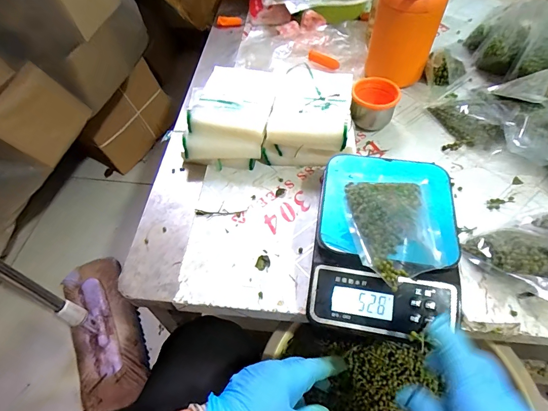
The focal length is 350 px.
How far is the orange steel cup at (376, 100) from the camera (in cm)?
53.5
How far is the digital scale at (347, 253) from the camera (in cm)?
40.1
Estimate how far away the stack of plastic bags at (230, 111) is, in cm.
53.4
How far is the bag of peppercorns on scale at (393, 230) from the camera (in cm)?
36.9
